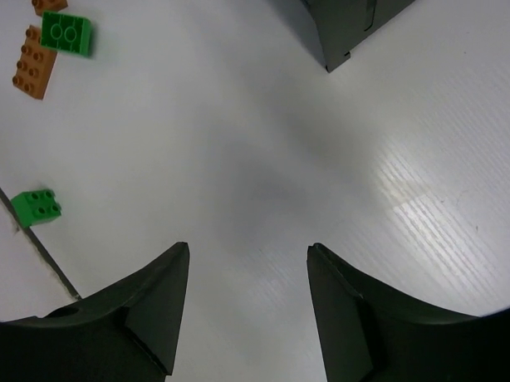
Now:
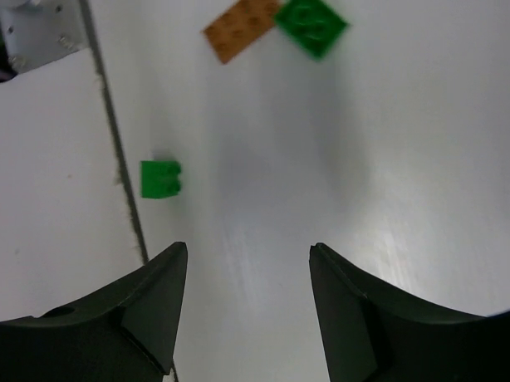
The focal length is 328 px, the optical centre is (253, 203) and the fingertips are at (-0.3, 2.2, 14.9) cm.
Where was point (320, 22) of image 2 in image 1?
[68, 28]
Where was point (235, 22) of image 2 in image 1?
[26, 64]
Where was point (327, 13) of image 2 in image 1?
[70, 19]
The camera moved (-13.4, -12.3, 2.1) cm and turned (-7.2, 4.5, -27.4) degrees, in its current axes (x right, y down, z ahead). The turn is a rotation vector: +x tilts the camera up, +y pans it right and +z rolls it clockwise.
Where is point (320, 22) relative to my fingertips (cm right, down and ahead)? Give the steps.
Same point in image 1: (68, 28)
Lens distortion: small
Without the rotation = (68, 28) rotated by (7.2, -4.5, 27.4) degrees = (141, -121)
Disparity in x = 141 − 320 = -179 px
Pixels from centre = 141 − 253 = -112 px
Depth = (focal length × move right − pixels from centre × move ahead) ÷ disparity = (328 × (-13.4) − (-112) × 2.1) ÷ (-179) = (-4395.2 − (-235.2)) ÷ (-179) = -4160 ÷ (-179) = 23.2 cm
Right of the camera ≈ 4.8 cm
Down from the camera ≈ -13.0 cm
From the fingertips = (right, down, depth) − fingertips = (4.8, -13.0, 23.2) − (-0.3, 2.2, 14.9) = (5.1, -15.2, 8.3) cm
If I closed now, would that point be between the fingertips? no
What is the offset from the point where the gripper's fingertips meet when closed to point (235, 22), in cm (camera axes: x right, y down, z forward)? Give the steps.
Same point in image 1: (26, 64)
Lens distortion: small
Without the rotation = (26, 64) rotated by (7.2, -4.5, 27.4) degrees = (80, -107)
Disparity in x = 80 − 235 = -155 px
Pixels from centre = 80 − 253 = -173 px
Depth = (focal length × move right − pixels from centre × move ahead) ÷ disparity = (328 × (-13.4) − (-173) × 2.1) ÷ (-155) = (-4395.2 − (-363.3)) ÷ (-155) = -4031.9 ÷ (-155) = 26.0 cm
Right of the camera ≈ -1.5 cm
Down from the camera ≈ -14.5 cm
From the fingertips = (right, down, depth) − fingertips = (-1.5, -14.5, 26.0) − (-0.3, 2.2, 14.9) = (-1.2, -16.7, 11.1) cm
If I closed now, would that point be between the fingertips? no
